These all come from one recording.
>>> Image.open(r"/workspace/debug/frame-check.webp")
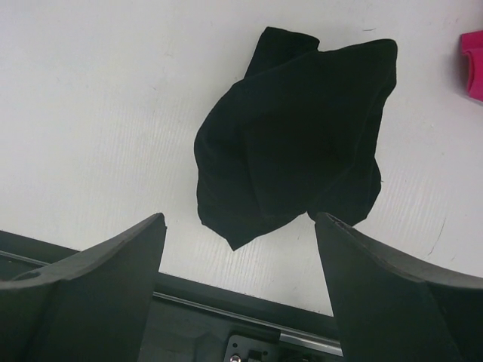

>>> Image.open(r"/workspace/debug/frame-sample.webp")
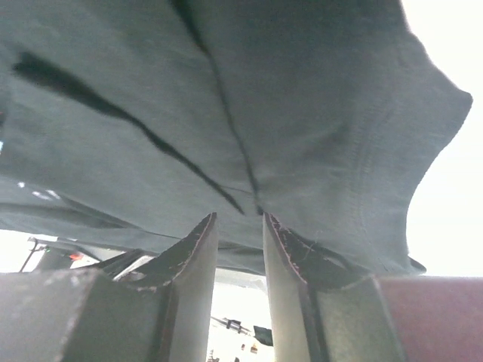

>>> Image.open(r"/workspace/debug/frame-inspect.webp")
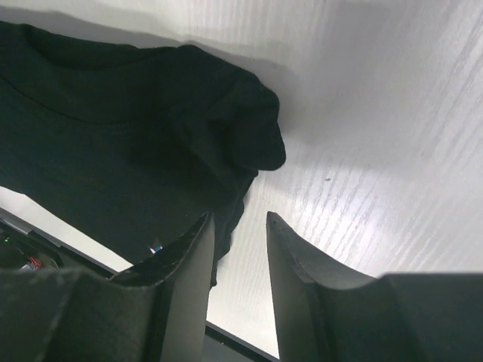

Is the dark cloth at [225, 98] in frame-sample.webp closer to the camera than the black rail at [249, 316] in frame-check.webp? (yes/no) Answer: yes
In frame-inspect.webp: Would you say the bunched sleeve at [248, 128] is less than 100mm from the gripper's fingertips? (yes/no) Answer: yes
